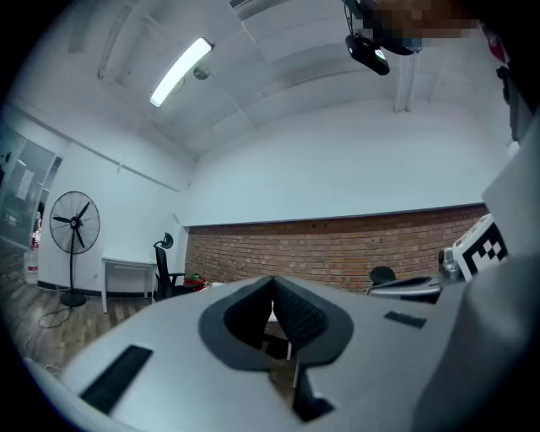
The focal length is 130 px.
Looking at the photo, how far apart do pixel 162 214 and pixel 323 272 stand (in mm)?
2729

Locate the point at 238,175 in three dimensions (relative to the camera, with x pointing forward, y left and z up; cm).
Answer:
(180.6, 47.6, 59.7)

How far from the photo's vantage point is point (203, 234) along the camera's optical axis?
2.047 meters

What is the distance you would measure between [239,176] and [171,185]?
5.151ft

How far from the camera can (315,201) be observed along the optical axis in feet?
3.923

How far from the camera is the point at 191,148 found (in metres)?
2.406

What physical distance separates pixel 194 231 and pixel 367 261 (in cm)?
264.4

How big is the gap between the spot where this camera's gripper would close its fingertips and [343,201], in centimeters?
117.9

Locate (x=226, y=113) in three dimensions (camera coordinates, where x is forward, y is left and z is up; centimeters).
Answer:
(171.2, 72.5, 168.3)

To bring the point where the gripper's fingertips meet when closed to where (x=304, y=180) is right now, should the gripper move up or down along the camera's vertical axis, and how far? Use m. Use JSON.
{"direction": "up", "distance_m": 0.428}

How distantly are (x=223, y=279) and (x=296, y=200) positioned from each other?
1.436 meters

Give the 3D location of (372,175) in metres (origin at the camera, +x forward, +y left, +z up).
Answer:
(0.988, -0.962, 0.382)

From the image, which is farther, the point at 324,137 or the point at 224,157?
the point at 224,157

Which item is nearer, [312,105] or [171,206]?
[312,105]

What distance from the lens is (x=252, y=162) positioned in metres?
1.742

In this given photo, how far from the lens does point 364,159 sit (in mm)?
1055

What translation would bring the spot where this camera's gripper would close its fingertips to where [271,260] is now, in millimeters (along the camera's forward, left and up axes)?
(1269, 1, -450)

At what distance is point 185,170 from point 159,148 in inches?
28.02

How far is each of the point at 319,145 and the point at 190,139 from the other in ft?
8.296

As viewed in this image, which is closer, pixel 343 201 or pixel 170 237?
pixel 343 201

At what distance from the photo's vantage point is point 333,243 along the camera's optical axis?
1.138 metres

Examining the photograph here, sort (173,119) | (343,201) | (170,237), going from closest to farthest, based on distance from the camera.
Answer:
(343,201)
(170,237)
(173,119)

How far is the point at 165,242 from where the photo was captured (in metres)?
1.213

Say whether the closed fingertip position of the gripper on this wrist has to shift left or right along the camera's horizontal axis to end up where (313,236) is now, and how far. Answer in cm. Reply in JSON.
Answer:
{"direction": "right", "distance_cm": 42.7}

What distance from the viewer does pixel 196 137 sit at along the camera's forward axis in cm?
215.6

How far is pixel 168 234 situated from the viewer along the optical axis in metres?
1.254

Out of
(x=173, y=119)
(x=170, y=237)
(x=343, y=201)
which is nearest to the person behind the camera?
(x=343, y=201)
